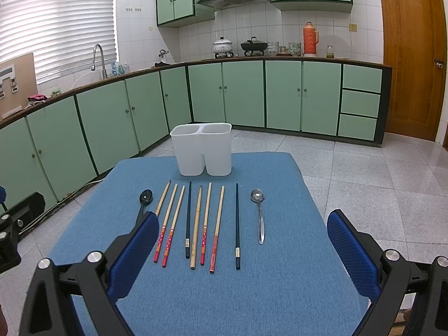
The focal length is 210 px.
Query: Going by the picture, should the sink tap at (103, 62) be shifted right or left to make it less off-centre?
Result: Right
Query: Suppose the image is mirrored so that its left and right trade places. Is the sink tap then on the right or left side?
Result: Right
